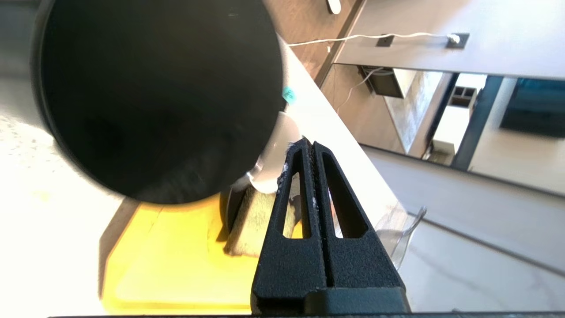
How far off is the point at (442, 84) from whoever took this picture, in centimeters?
The camera is 377.0 cm from the point at (442, 84).
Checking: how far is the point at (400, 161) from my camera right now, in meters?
It's 1.368 m away.
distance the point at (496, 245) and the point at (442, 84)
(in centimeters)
They're about 332.0 cm apart.
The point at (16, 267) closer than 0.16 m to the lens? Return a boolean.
False
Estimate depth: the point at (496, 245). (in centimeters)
Roughly 103.9 cm from the viewpoint.
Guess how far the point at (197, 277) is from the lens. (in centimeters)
The camera is 42.3 cm from the point at (197, 277).
